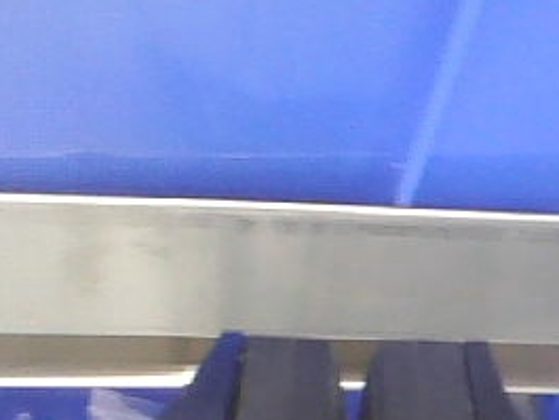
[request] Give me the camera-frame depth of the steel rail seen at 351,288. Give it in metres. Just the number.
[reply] 0.316
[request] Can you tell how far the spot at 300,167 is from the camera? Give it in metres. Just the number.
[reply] 0.300
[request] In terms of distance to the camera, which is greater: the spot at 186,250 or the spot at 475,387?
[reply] spot at 186,250
